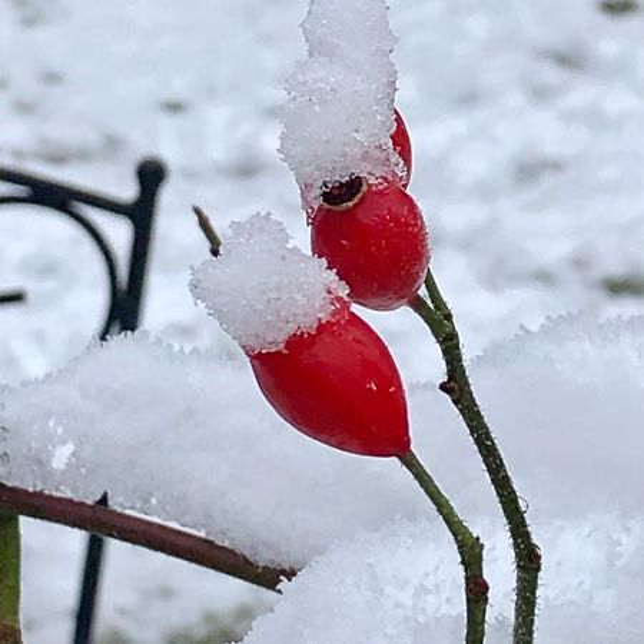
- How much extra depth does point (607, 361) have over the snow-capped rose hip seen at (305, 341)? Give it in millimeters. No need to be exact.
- 108 mm.
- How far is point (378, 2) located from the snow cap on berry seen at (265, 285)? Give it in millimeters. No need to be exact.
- 32 mm or so.
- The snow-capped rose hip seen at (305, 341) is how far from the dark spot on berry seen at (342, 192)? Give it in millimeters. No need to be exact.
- I'd say 15 mm.
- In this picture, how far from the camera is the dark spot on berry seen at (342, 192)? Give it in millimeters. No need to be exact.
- About 214 mm.
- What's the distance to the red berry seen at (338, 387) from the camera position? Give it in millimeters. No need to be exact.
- It's roughly 214 mm from the lens.
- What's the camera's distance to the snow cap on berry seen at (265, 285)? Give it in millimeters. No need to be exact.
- I'd estimate 212 mm.
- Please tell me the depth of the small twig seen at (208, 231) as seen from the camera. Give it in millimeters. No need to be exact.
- 240 mm from the camera.
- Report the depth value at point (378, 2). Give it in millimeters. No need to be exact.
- Point (378, 2) sits about 219 mm away.
